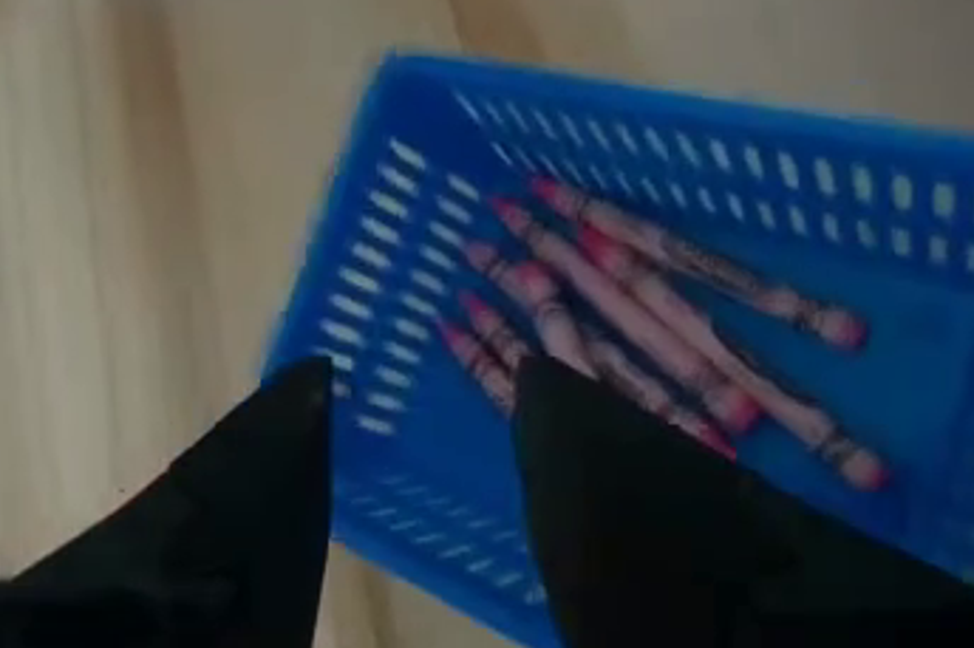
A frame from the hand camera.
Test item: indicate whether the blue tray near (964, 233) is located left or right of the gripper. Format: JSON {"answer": "right"}
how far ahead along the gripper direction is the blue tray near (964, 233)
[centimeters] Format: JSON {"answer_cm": 7.3}
